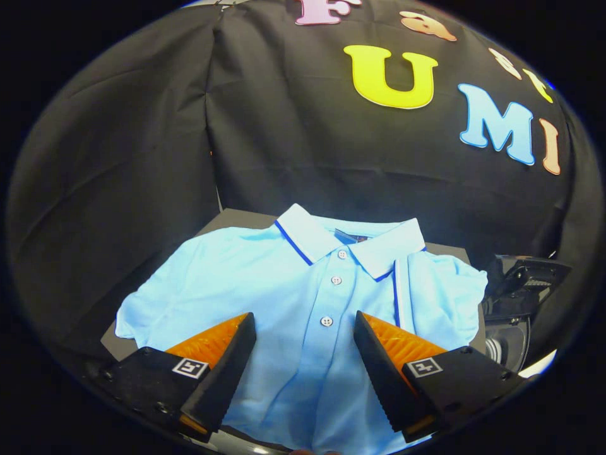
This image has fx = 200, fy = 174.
Input: Where along the depth axis is the spot at x=337, y=124, counting from the camera?
[A] 578 mm
[B] 332 mm
Output: A
Input: At what distance from the camera does the spot at x=146, y=246 appear?
[A] 484 mm
[B] 692 mm
[C] 238 mm
[D] 339 mm
Output: A
Input: camera to the spot at x=190, y=341 distance pls
[A] 139 mm
[B] 87 mm
[C] 224 mm
[D] 54 mm
Output: B
Input: The spot at x=341, y=113: more than 300 mm from the lens or not?
[A] No
[B] Yes
Output: B
Input: whats closer to the camera the spot at x=406, y=275 or the spot at x=326, y=335
[A] the spot at x=406, y=275
[B] the spot at x=326, y=335
Output: B
